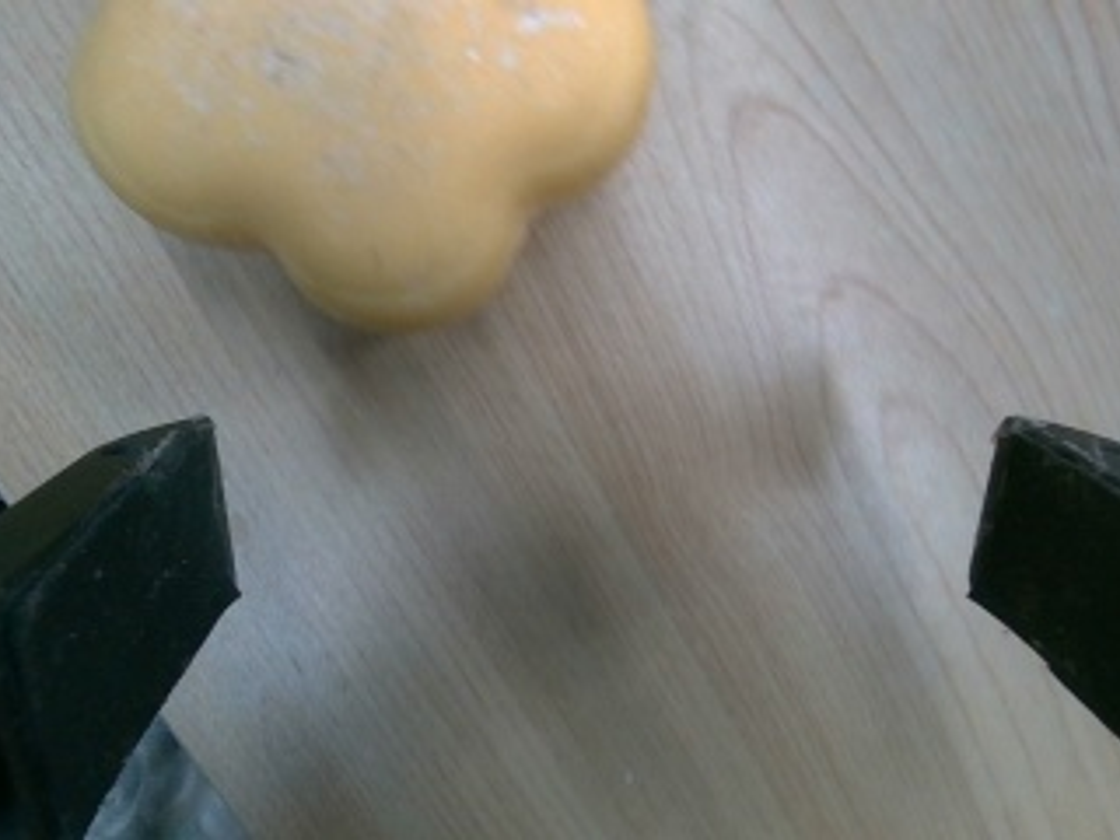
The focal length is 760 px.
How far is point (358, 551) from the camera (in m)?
0.12
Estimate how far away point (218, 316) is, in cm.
11.6
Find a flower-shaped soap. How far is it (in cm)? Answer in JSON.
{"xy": [355, 134], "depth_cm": 7.9}
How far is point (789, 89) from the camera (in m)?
0.11
